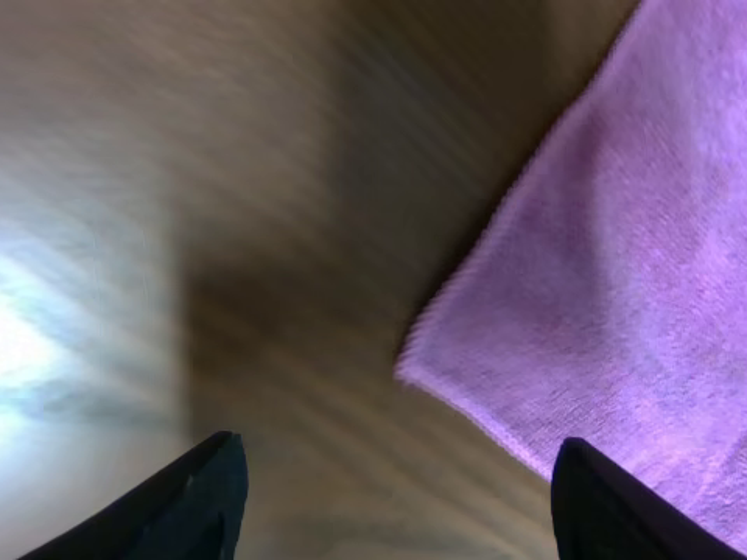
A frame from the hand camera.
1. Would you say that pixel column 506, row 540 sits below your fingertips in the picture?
yes
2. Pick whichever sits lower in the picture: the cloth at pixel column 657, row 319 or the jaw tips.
the jaw tips
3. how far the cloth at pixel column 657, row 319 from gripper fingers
11.7 centimetres
